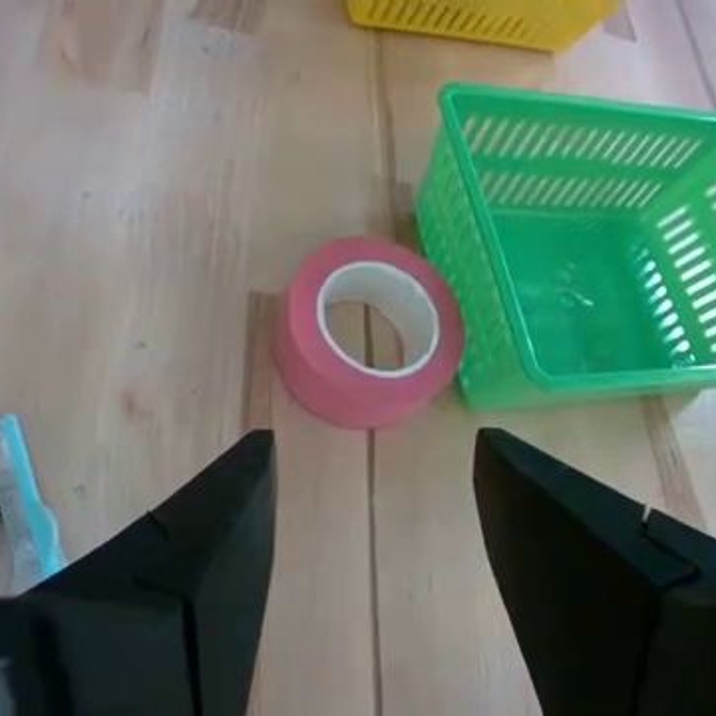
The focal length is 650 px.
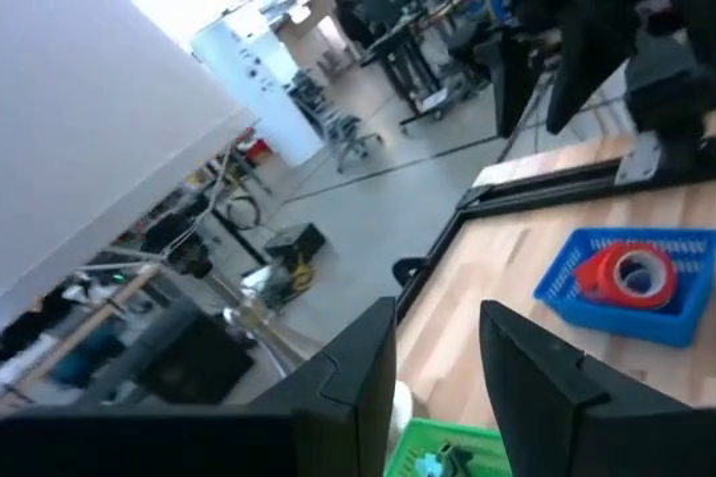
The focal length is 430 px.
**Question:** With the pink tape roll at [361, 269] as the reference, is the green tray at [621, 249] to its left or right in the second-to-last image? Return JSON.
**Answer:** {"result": "right"}

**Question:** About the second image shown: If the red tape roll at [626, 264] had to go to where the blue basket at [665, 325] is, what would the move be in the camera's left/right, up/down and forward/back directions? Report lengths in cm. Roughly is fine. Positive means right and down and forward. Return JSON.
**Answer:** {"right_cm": 1, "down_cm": 5, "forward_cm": -4}

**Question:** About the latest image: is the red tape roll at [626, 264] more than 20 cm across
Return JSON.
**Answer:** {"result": false}

